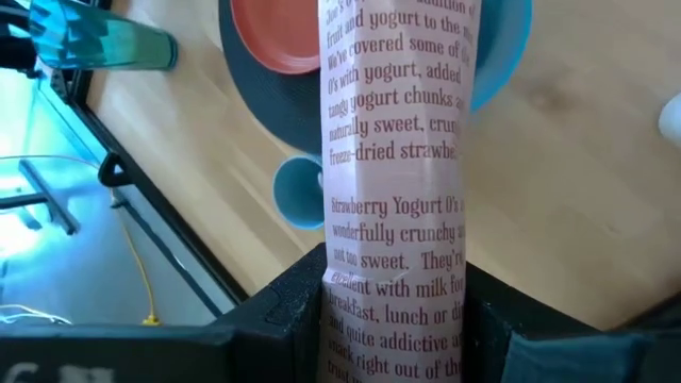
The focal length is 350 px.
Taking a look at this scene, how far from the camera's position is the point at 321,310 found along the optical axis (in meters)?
0.081

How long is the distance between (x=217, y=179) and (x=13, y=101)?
3.259 meters

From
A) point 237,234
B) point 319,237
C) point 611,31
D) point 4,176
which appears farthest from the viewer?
point 4,176

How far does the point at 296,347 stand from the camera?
0.200 feet

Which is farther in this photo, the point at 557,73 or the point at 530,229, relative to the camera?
the point at 530,229

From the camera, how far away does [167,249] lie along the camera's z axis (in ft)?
7.029

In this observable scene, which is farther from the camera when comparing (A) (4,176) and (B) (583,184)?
(A) (4,176)

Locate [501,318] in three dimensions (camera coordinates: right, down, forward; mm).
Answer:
(28, 22, 61)

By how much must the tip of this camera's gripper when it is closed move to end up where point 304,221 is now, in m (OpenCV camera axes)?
(-0.053, 0.010, 0.273)

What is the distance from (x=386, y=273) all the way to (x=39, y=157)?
3.548 m

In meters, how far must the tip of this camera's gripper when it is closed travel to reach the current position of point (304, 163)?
0.271

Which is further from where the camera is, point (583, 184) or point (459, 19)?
point (583, 184)

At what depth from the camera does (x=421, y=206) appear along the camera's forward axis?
0.205 feet

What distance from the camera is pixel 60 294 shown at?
2976 millimetres

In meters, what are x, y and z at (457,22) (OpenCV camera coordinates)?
(0.022, -0.034, 0.068)

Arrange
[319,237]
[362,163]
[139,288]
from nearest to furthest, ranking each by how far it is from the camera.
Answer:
[362,163]
[319,237]
[139,288]

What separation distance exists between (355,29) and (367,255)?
0.140 ft

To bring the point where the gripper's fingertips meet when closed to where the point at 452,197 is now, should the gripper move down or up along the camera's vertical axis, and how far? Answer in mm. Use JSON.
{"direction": "up", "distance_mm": 19}

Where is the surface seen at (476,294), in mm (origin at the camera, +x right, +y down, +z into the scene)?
(27, 20, 71)

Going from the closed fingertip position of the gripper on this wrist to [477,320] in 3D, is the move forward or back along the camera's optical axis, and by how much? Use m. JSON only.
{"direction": "back", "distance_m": 0.040}

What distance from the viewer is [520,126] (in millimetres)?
345

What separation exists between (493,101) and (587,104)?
8.2 centimetres

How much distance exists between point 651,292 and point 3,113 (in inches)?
157.02

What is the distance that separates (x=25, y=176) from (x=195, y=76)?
330.8 centimetres

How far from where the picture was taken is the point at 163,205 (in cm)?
62.0

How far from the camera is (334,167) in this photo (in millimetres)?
69

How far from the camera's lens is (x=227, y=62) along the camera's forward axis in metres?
0.498
